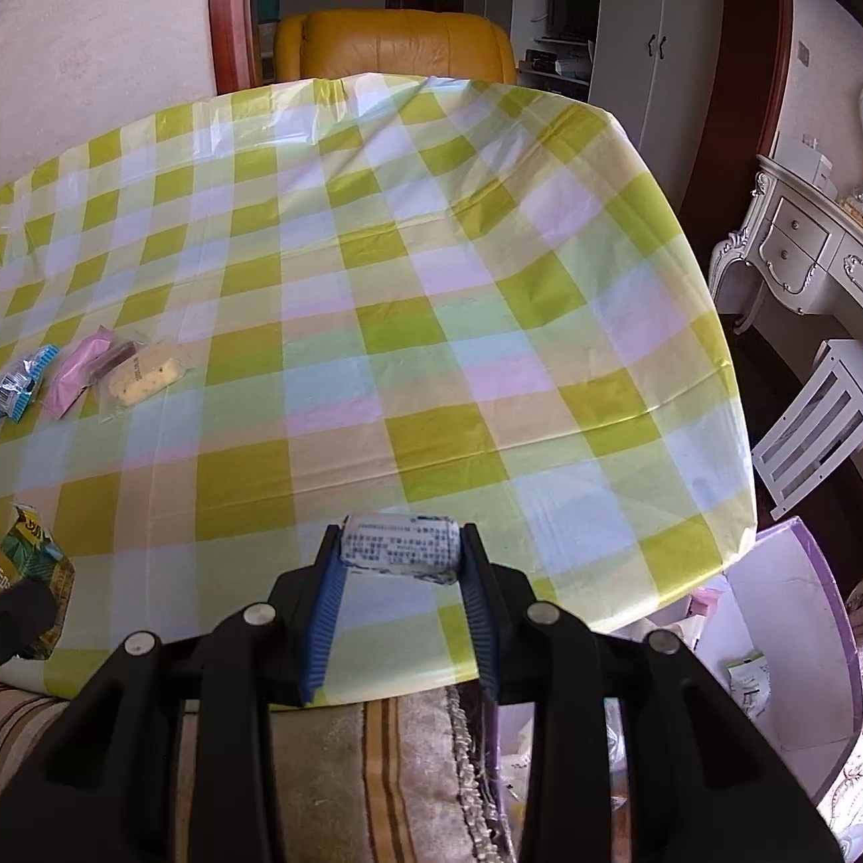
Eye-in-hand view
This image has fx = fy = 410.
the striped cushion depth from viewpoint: 0.13 metres
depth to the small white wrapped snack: 0.11 metres
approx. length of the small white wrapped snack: 0.03 metres
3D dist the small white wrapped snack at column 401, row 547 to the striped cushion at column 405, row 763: 0.11 metres
